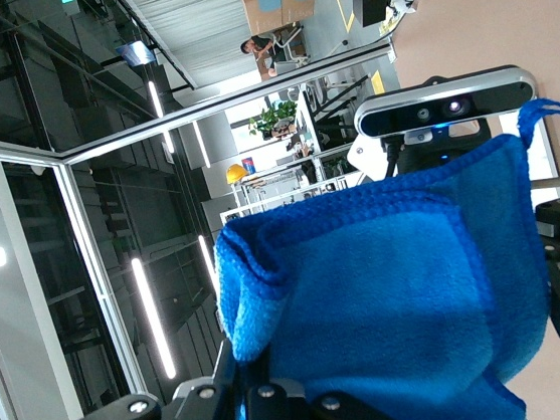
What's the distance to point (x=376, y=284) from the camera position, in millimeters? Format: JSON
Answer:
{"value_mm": 146}
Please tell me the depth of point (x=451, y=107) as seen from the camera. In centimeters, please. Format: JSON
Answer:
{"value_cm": 25.4}
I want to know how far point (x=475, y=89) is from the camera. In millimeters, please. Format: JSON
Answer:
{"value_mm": 248}
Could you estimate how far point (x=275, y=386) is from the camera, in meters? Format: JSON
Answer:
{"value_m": 0.118}
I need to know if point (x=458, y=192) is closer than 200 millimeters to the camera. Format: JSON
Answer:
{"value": true}
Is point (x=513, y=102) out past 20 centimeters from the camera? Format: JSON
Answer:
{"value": true}
